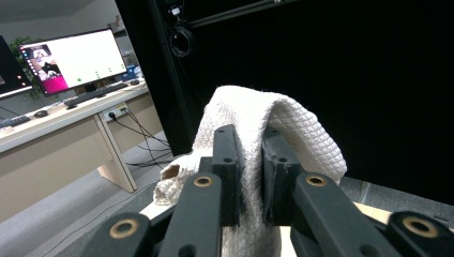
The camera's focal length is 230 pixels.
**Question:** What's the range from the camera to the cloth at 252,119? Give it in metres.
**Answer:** About 0.097 metres.

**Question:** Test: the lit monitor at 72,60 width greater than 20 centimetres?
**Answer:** Yep.

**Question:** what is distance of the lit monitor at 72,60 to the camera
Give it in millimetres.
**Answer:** About 1695 millimetres.

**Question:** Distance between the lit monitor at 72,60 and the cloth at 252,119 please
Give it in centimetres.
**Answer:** About 202.9 centimetres.

